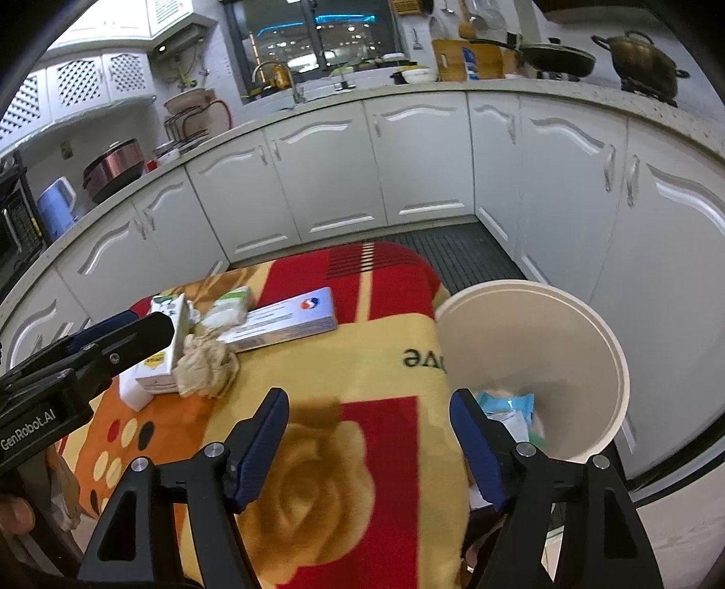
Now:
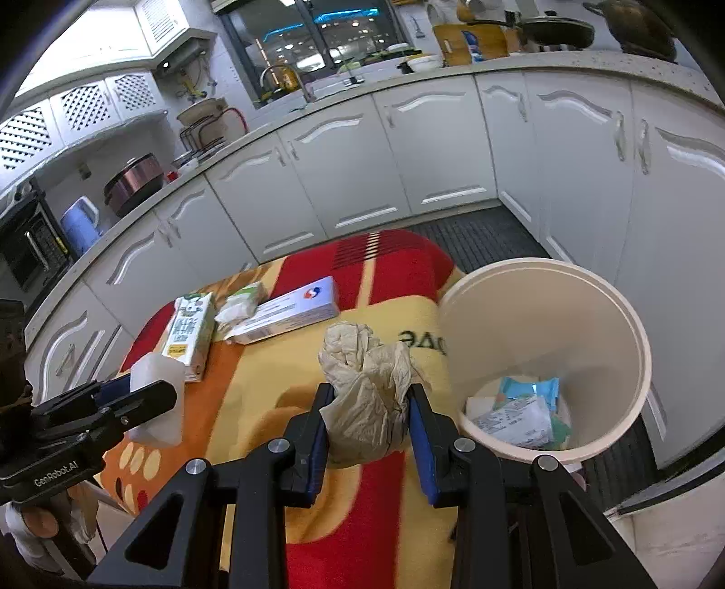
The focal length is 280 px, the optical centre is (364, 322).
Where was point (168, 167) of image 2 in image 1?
[149, 156]
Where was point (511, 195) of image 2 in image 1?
[489, 212]
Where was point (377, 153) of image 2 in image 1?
[360, 161]
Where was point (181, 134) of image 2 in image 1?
[165, 122]
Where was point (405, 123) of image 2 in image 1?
[392, 133]
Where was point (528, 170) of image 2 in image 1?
[509, 190]
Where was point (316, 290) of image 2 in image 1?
[314, 301]
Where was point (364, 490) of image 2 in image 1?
[379, 508]
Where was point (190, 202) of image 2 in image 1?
[168, 194]
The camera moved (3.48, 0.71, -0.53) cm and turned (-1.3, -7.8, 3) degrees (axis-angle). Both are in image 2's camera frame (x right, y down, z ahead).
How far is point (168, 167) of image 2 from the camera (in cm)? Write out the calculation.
In image 1: (149, 156)
Lens distortion: too large to triangulate
Depth by eye ≈ 123.9 cm
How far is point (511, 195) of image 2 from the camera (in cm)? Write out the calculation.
In image 1: (489, 212)
Lens distortion: too large to triangulate
Depth by eye ≈ 103.7 cm
